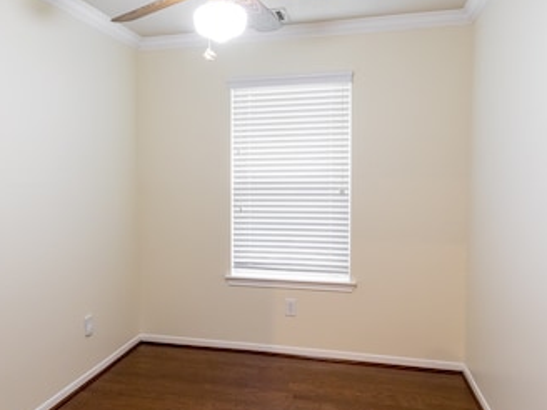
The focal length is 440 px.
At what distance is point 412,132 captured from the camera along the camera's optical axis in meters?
3.09

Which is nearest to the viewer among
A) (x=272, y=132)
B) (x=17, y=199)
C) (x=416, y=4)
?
(x=17, y=199)

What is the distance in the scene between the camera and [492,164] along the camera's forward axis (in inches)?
97.8

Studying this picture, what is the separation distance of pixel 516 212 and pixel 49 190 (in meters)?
2.41

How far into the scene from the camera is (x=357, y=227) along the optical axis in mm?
3215

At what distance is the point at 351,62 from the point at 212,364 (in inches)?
92.7

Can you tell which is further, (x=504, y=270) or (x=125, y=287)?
(x=125, y=287)

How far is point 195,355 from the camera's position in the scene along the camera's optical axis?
11.1ft

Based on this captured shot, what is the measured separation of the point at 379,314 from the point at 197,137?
1845 mm

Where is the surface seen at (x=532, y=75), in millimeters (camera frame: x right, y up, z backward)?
(1073, 546, -1900)

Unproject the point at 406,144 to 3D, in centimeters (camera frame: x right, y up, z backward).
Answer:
(90, 43, -310)

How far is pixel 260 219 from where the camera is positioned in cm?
339

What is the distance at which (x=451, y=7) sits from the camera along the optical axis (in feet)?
9.43

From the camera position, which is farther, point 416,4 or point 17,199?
point 416,4

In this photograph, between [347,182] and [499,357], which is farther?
[347,182]

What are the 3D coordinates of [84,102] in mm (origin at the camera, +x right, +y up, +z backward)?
(-1219, 661, -2737)

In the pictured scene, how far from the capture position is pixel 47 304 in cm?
248

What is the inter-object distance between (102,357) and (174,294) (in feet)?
2.25

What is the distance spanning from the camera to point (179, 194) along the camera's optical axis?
3.44m

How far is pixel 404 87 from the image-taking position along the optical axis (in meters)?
3.07

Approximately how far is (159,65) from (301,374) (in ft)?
8.15

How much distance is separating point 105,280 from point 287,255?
1321 mm

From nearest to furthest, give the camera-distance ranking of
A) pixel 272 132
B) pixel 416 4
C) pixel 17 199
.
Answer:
1. pixel 17 199
2. pixel 416 4
3. pixel 272 132
